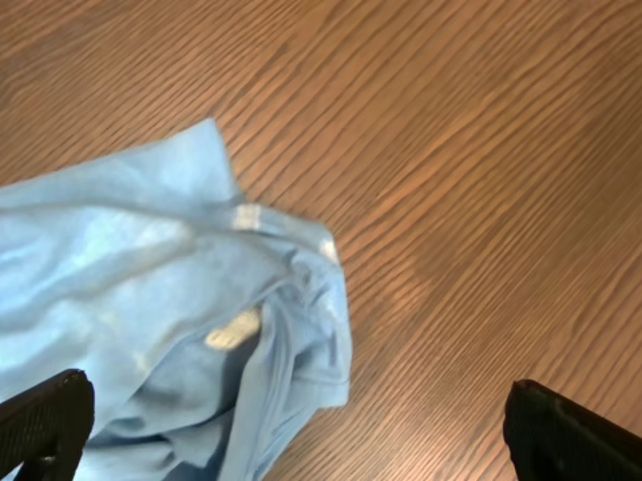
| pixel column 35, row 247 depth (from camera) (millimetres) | 221 |
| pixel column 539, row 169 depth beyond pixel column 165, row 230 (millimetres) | 87 |
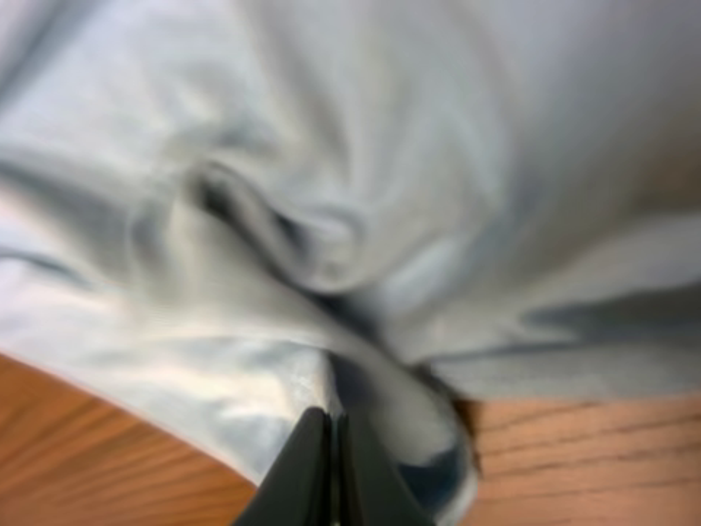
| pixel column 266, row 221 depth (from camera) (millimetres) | 157 |
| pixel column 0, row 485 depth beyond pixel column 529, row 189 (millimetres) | 184 |
